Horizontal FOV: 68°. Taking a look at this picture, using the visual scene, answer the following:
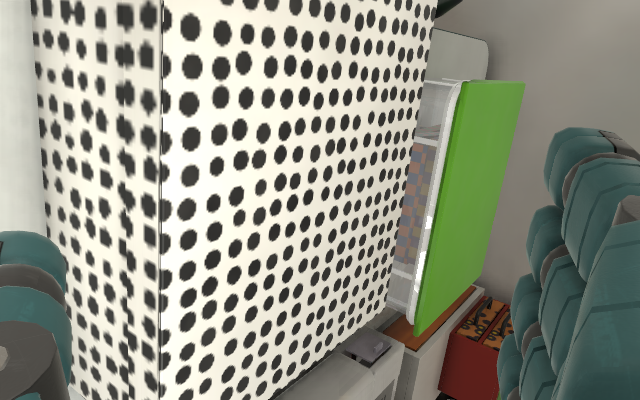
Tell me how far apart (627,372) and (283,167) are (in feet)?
0.763

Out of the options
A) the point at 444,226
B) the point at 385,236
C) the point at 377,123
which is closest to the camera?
the point at 377,123

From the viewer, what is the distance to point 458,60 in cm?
76.8

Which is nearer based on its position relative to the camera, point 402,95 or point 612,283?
point 612,283

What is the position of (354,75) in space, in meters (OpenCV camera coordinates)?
(0.022, -0.081, 0.310)

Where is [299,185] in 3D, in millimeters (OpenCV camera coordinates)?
(-13, -9, 293)

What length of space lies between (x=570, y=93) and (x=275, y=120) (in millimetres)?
756

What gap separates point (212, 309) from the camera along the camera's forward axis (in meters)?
0.258

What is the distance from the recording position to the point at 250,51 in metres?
0.230

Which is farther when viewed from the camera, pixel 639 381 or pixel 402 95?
pixel 402 95

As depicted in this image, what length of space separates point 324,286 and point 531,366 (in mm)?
221

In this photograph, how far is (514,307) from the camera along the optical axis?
0.178 metres

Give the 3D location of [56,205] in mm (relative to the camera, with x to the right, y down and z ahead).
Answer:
(-155, 3, 281)

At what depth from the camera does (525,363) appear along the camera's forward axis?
0.147 meters

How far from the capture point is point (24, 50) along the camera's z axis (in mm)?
258

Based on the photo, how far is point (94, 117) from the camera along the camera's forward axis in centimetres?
23.9

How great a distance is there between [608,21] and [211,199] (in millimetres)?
819

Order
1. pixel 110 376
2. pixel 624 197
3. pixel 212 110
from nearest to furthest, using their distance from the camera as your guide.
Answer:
pixel 624 197
pixel 212 110
pixel 110 376

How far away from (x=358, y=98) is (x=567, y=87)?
67.2cm

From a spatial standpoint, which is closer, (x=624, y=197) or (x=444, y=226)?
(x=624, y=197)

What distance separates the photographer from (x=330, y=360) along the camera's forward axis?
2.096 feet

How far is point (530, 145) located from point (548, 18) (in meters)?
0.224

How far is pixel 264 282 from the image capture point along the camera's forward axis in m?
0.290
